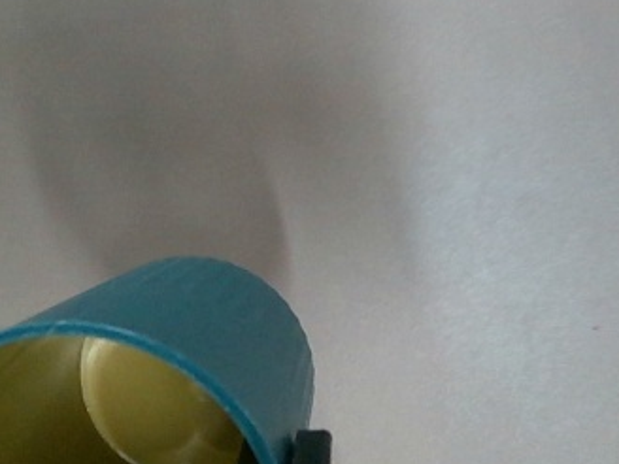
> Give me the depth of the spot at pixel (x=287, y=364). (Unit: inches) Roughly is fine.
Around 7 in.
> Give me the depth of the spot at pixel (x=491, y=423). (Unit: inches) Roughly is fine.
Around 12 in.
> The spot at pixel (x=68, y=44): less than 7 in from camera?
Nope.
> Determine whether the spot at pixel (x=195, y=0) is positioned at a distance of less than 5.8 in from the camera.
Nope.
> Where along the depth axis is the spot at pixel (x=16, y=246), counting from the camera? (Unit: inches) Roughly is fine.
Around 12 in.
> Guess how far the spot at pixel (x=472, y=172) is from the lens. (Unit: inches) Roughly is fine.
Around 11 in.
